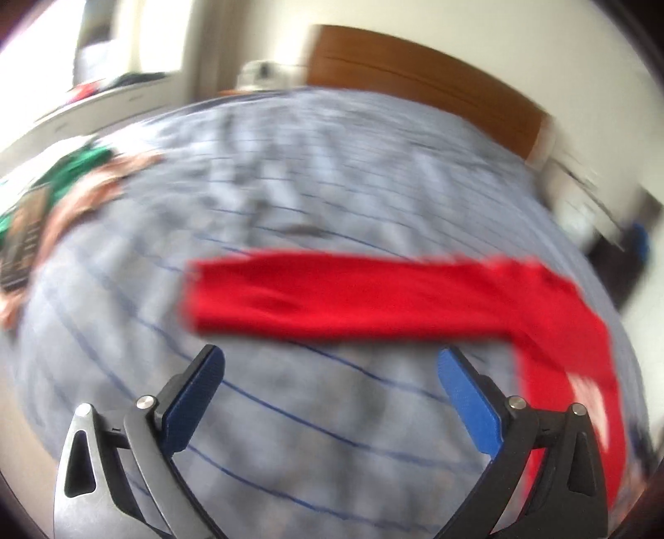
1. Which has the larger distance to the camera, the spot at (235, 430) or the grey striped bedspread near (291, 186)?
The grey striped bedspread near (291, 186).
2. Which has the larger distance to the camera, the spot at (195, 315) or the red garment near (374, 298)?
The red garment near (374, 298).
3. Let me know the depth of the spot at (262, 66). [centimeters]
Approx. 143.7 cm.
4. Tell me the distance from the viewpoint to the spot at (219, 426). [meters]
Approx. 0.123 m.
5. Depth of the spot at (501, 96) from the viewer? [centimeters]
Approx. 110.2 cm.
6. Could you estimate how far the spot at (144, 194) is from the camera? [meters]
Approx. 0.250 m.
